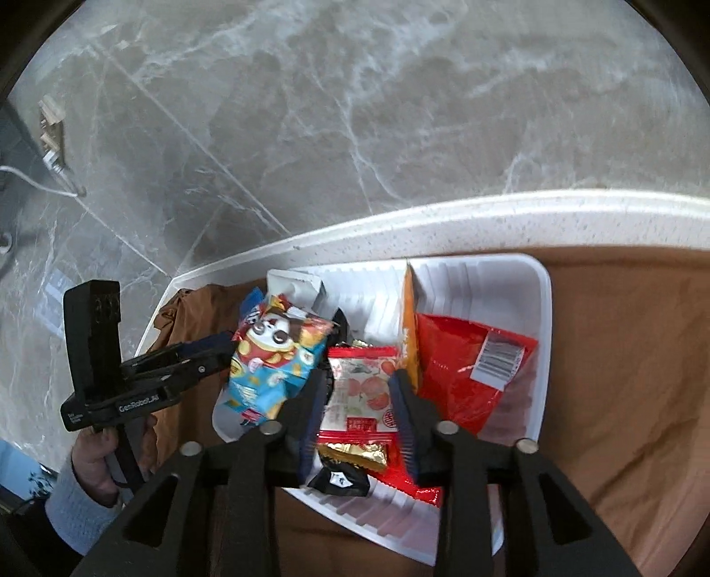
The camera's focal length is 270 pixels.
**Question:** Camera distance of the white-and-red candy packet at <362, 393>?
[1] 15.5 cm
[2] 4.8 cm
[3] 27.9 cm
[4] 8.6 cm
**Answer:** 1

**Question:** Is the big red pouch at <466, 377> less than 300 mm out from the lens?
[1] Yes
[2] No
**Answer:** 1

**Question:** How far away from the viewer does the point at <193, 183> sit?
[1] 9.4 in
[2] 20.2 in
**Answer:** 1

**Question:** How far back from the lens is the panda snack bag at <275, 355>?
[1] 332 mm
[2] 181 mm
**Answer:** 2

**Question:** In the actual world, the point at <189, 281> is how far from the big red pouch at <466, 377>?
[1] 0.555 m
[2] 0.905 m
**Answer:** 1

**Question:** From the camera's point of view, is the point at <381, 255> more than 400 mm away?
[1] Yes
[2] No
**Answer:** 2

